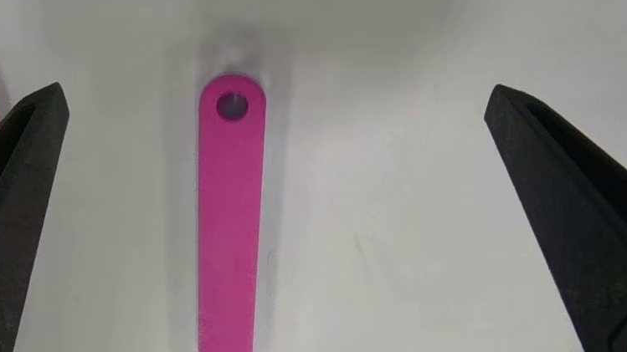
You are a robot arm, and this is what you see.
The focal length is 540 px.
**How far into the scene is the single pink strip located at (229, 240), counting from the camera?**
17.9 centimeters or so.

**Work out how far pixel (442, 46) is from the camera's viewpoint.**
17.3 centimeters, roughly.

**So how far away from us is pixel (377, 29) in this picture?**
It's roughly 16.7 centimeters from the lens.

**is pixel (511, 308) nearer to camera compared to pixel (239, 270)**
no

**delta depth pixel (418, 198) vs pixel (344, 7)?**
Around 3.6 centimeters deeper.

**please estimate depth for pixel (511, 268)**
It's roughly 21.9 centimeters from the lens.

